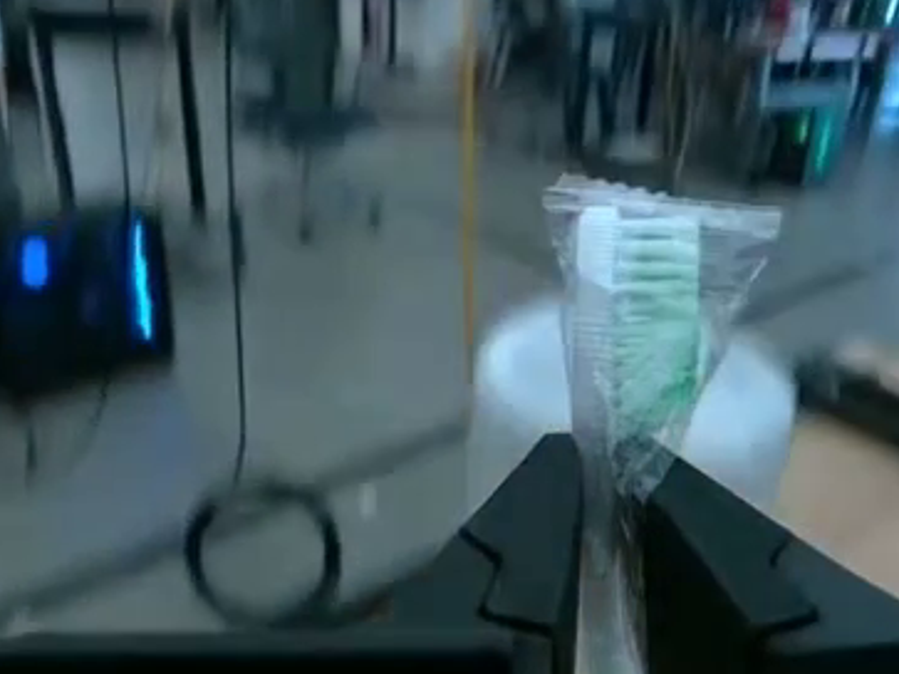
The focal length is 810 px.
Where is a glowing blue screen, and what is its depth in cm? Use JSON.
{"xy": [68, 288], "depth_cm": 214.9}
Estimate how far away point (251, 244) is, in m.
3.38
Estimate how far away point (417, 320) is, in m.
2.77
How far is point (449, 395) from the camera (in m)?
2.32
